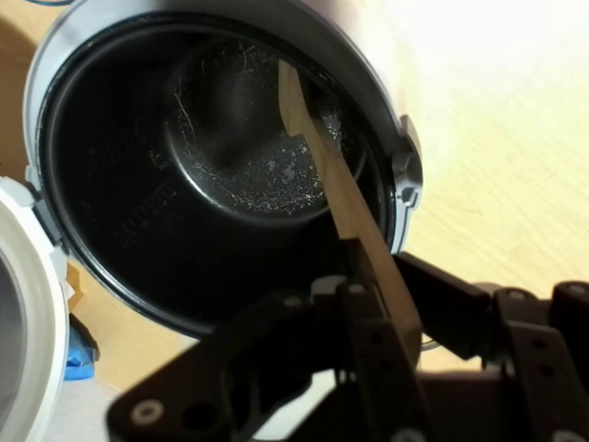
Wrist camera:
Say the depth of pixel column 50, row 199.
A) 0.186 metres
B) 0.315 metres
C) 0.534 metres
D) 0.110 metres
B
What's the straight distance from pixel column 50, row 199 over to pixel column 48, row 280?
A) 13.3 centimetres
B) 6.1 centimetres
B
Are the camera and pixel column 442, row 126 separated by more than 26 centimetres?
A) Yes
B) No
A
